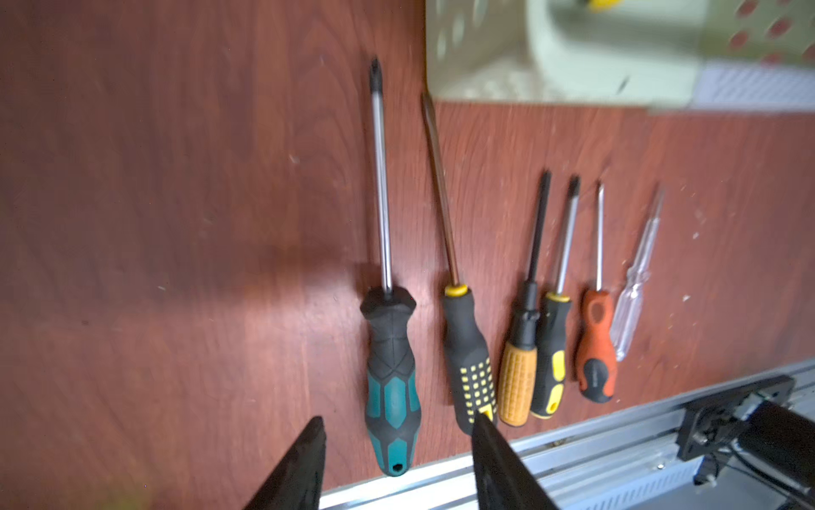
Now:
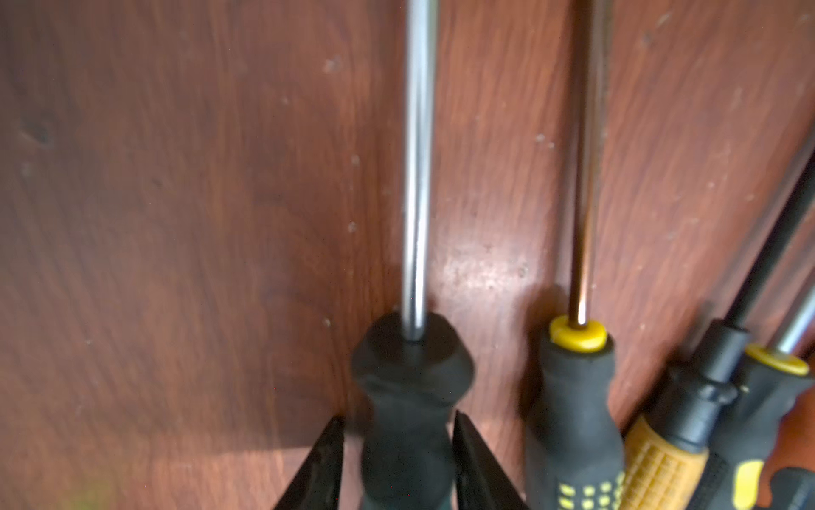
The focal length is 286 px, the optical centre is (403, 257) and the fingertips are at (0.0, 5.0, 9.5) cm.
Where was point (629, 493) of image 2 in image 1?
[501, 380]
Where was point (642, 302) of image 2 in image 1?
[489, 275]
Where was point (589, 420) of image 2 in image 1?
[467, 329]
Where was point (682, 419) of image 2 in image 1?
[521, 333]
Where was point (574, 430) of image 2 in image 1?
[460, 337]
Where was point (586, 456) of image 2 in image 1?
[468, 349]
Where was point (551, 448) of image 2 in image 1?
[452, 349]
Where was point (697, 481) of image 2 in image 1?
[535, 367]
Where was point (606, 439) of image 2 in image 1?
[476, 338]
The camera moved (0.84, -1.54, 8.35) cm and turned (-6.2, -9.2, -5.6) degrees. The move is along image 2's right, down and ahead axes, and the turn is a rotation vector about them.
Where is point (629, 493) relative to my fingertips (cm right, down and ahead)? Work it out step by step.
In image 1: (501, 380)
Lens distortion: small
Without the rotation = (501, 380) rotated by (6.2, 9.2, 5.6) degrees = (538, 363)
Disparity in y = 363 - 493 = -130 px
Pixels from centre = 363 - 257 = 106 px
Depth = (focal length * move down - pixels from centre * move ahead) / disparity = (286 * (-1.54) - 106 * 8.35) / (-130) = (-440.44 - 885.1) / (-130) = -1325.54 / (-130) = 10.2 cm
Right of the camera: about 8.1 cm
Down from the camera: about 7.9 cm
Offset = (right, down, depth) - fingertips = (8.1, 7.9, 10.2) - (0.0, 5.0, 9.5) = (8.1, 2.9, 0.7) cm
Is that point where the fingertips would close? no
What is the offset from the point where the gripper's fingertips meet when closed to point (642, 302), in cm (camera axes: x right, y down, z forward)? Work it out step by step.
In image 1: (489, 275)
Lens distortion: small
Without the rotation = (489, 275) rotated by (6.2, 9.2, 5.6) degrees = (541, 255)
Disparity in x = 541 - 642 = -101 px
Pixels from centre = 541 - 403 = 138 px
Depth = (focal length * move right - pixels from centre * move ahead) / disparity = (286 * 0.84 - 138 * 8.35) / (-101) = (240.24 - 1152.3) / (-101) = -912.06 / (-101) = 9.0 cm
Right of the camera = (x - centre x) * depth / focal length = (642 - 403) * 9.0 / 286 = 7.5 cm
Down from the camera = (y - centre y) * depth / focal length = (302 - 257) * 9.0 / 286 = 1.4 cm
Offset = (right, down, depth) - fingertips = (7.5, 1.4, 9.0) - (0.0, 5.0, 9.5) = (7.5, -3.6, -0.5) cm
Is that point where the fingertips would close? no
